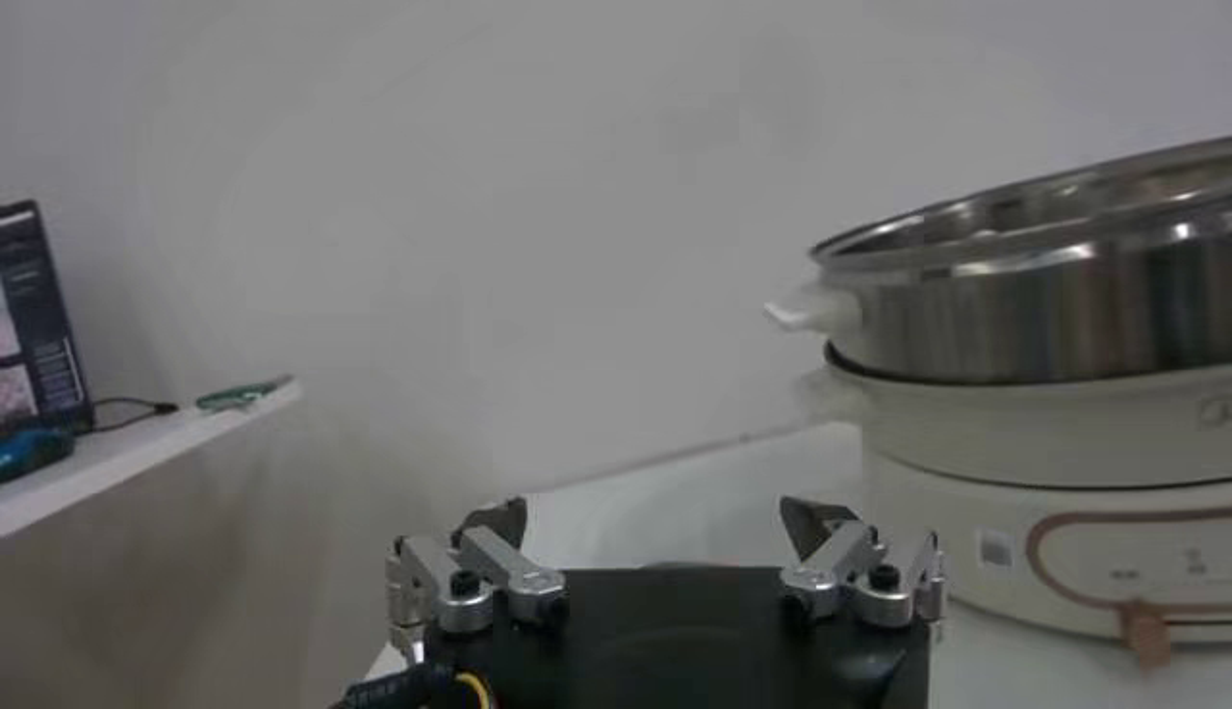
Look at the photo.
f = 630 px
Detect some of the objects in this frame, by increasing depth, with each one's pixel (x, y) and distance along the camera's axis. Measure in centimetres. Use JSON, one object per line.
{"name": "stainless steel steamer pot", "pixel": [1121, 266], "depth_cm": 26.7}
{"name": "white electric cooker", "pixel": [1036, 376], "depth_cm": 29.7}

